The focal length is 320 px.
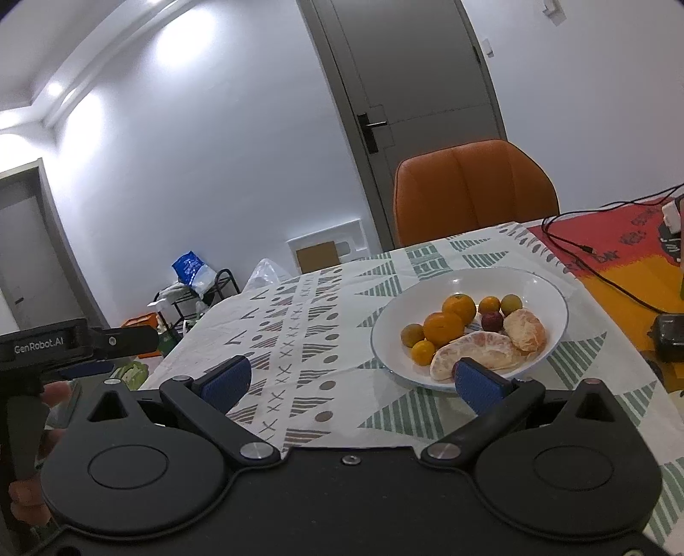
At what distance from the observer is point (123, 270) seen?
2.12 meters

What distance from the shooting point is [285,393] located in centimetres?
34.4

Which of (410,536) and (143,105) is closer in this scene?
(410,536)

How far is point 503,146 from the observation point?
0.79 meters

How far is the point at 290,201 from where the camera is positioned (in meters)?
1.82

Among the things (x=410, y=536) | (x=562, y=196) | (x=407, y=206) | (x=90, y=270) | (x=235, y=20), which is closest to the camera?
(x=410, y=536)

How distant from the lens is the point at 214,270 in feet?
6.69

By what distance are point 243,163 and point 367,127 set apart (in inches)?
29.88

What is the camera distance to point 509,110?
1.36 m

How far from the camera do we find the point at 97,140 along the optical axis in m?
1.68

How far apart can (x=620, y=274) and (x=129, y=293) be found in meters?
2.91

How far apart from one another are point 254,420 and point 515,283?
33.5 centimetres

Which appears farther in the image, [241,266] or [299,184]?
[241,266]

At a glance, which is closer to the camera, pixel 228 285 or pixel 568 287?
pixel 568 287

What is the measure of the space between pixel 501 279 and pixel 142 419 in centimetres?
37.8

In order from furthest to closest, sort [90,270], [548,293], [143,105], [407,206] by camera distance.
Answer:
[90,270] → [143,105] → [407,206] → [548,293]

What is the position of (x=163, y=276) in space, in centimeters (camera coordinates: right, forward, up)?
(-141.7, 210.3, 4.3)

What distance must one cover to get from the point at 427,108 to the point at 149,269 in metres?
2.20

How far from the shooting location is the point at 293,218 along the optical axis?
6.109 feet

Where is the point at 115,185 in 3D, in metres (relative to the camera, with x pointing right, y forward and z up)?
(-1.772, 1.827, 0.725)

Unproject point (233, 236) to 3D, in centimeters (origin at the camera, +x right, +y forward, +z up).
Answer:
(-75.9, 193.7, 29.4)

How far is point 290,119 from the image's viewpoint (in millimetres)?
1620

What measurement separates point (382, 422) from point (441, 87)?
1760 millimetres
